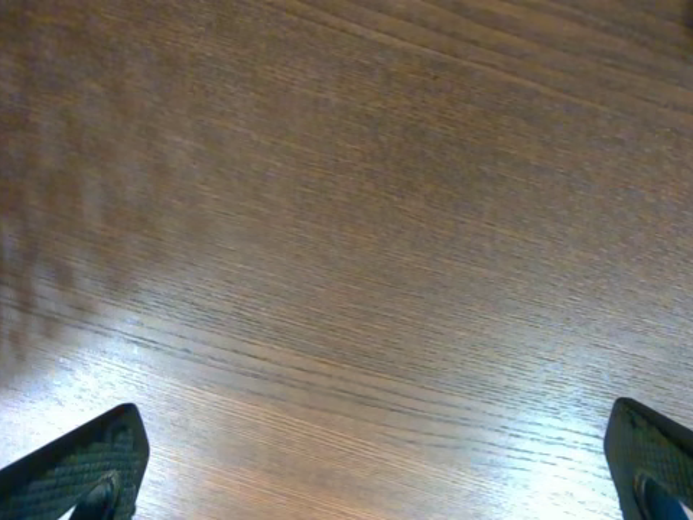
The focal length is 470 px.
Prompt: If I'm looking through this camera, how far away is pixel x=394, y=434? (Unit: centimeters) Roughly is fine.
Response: The camera is 23cm from pixel x=394, y=434.

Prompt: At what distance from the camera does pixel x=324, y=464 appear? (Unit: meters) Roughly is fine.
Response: It's about 0.24m away.

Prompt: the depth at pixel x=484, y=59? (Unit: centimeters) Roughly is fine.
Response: 16cm or so.

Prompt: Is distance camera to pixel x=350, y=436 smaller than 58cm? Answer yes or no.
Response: Yes.

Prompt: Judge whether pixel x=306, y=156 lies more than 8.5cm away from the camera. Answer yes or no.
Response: Yes.

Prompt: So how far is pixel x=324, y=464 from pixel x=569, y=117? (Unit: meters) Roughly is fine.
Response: My estimate is 0.20m.

